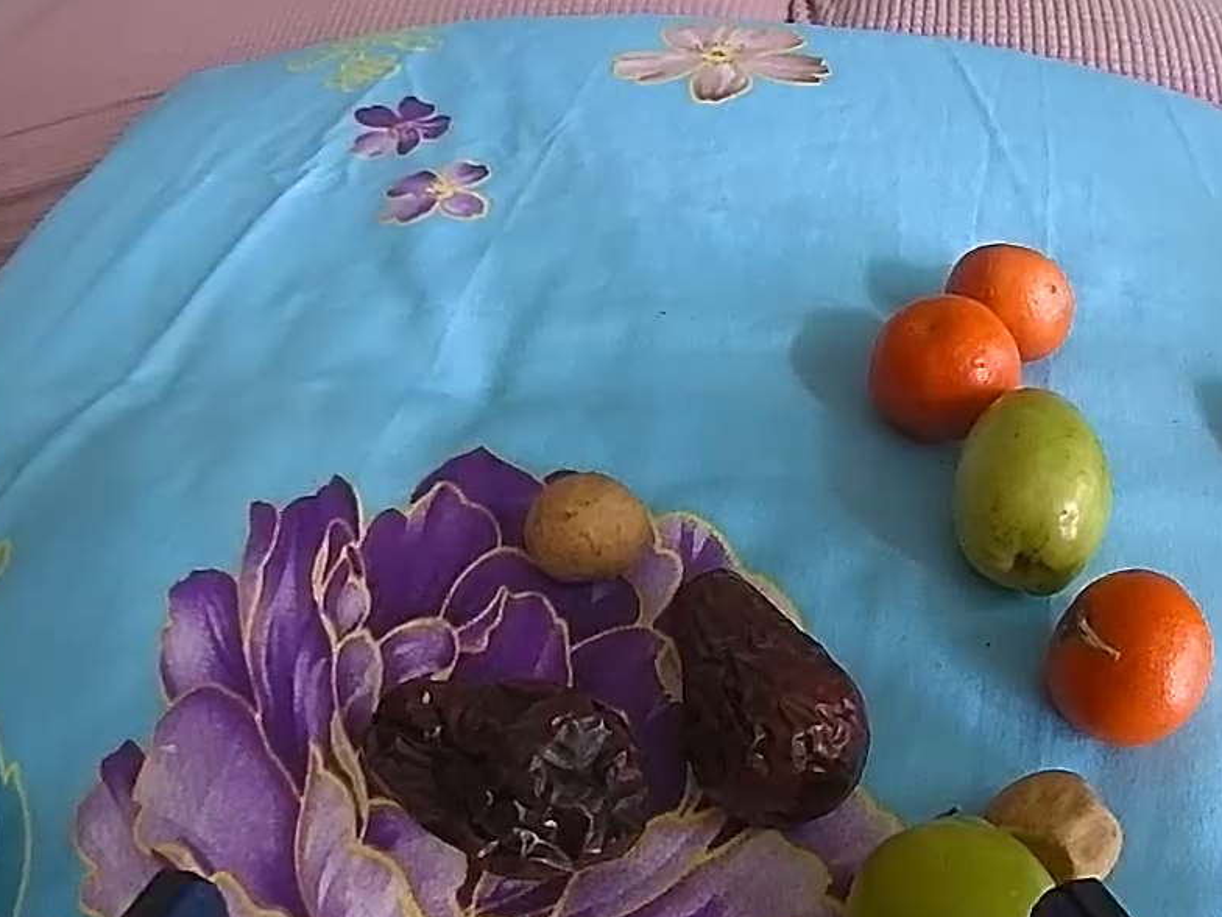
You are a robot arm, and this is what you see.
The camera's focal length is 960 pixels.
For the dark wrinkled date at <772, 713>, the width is 3cm.
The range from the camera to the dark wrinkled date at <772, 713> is 16cm.
